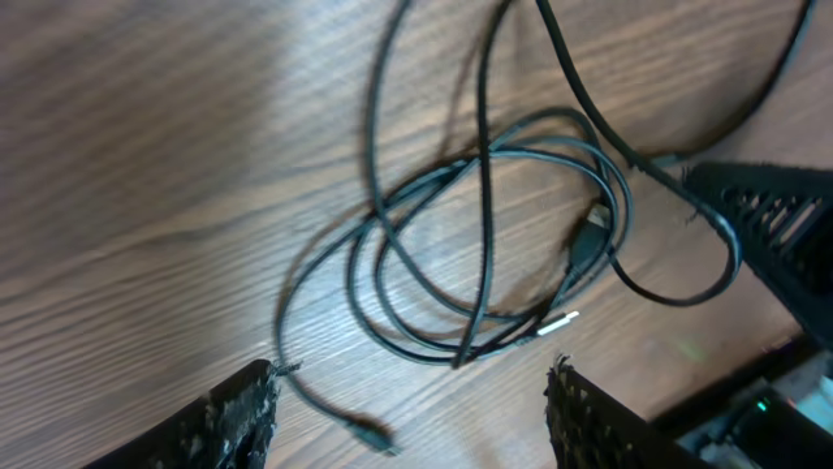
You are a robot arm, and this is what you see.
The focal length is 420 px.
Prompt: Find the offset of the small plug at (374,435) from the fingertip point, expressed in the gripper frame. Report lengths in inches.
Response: 1.2in to the left, 7.0in down and 5.0in forward

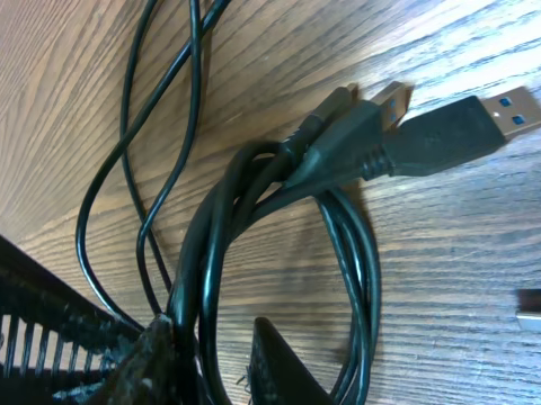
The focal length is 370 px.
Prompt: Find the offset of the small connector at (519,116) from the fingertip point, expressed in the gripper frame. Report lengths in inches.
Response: 3.3in to the right, 2.0in up and 1.2in forward

